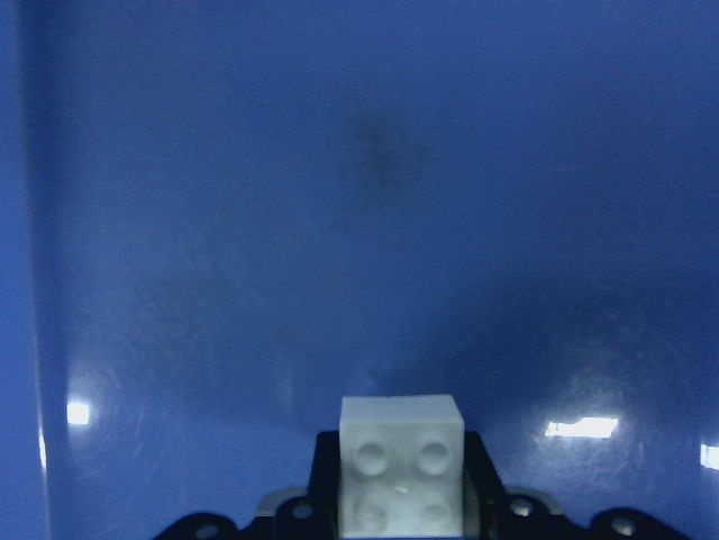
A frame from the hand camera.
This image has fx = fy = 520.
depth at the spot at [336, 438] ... 15.2 centimetres
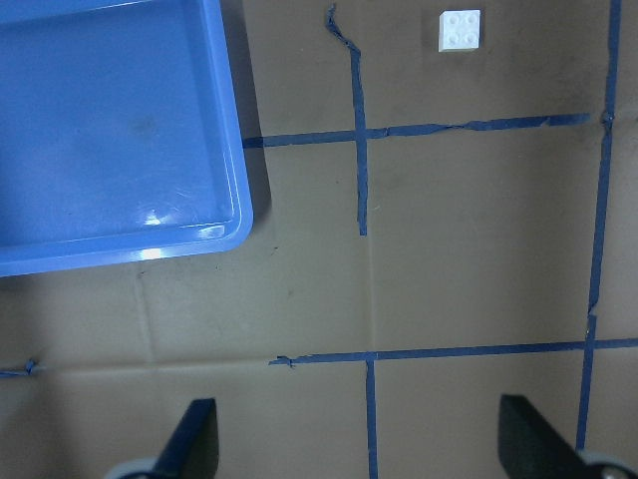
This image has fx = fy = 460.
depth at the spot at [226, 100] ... 41.9 centimetres
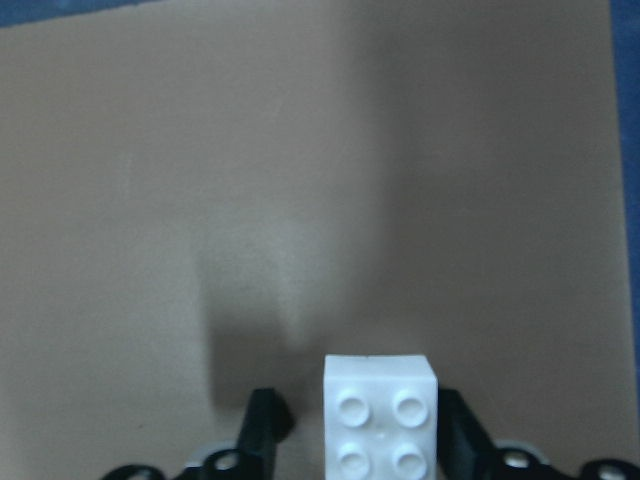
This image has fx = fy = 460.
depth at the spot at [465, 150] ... 14.5 centimetres
